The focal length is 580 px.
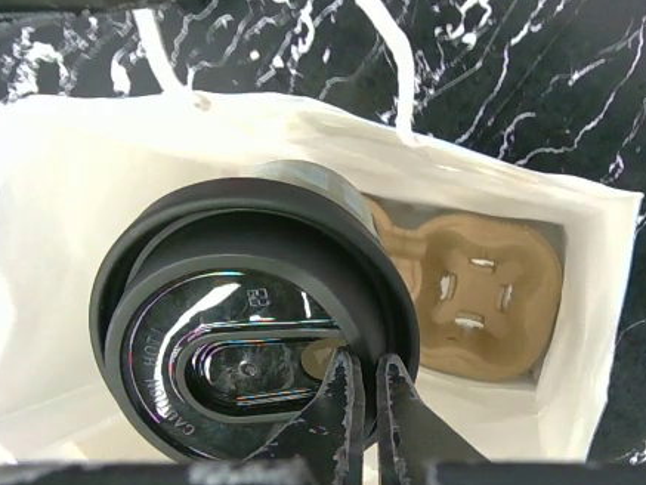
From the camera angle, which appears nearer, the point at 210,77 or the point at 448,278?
the point at 448,278

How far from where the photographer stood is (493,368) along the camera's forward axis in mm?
371

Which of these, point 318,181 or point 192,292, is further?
point 318,181

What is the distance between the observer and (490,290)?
0.413 metres

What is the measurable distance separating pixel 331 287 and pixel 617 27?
360 millimetres

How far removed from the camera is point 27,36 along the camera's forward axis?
541 millimetres

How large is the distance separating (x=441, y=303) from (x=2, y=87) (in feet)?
1.418

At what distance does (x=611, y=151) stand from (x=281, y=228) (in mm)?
330

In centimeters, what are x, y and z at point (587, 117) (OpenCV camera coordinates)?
(18.4, -8.7, 39.4)

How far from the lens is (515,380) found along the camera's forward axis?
0.369 metres

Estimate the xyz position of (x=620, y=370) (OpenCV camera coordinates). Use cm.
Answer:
(20.9, 9.0, 38.4)

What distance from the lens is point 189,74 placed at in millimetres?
491

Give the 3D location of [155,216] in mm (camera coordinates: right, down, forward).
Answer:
(-39, -6, 140)

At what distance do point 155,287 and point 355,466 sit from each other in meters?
0.075

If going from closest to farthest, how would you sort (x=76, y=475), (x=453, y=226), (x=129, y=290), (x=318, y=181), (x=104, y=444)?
(x=76, y=475) → (x=129, y=290) → (x=318, y=181) → (x=104, y=444) → (x=453, y=226)

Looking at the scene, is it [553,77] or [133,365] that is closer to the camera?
[133,365]

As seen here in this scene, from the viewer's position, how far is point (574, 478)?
3.2 centimetres

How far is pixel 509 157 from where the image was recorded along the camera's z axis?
410 millimetres

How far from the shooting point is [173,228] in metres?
0.143

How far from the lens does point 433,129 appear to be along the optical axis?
0.428m

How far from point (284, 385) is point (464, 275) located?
29.2cm

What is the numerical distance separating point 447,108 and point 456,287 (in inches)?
5.16

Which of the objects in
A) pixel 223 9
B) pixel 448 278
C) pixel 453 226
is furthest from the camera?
pixel 223 9
